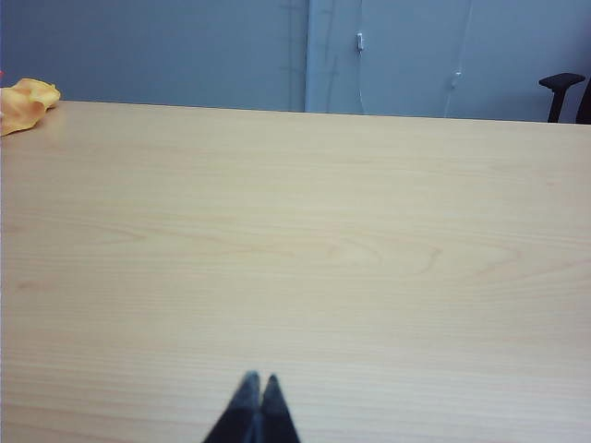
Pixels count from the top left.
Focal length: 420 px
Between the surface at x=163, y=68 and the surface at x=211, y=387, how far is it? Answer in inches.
About 69.1 in.
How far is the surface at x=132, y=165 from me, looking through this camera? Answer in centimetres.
51.7 cm or so.
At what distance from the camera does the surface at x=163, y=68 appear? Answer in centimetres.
175.8 cm from the camera.
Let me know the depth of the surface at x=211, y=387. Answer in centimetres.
The camera is 25.8 cm from the surface at x=211, y=387.
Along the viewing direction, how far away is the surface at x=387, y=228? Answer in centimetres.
That's 41.6 cm.
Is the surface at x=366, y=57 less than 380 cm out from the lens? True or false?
True
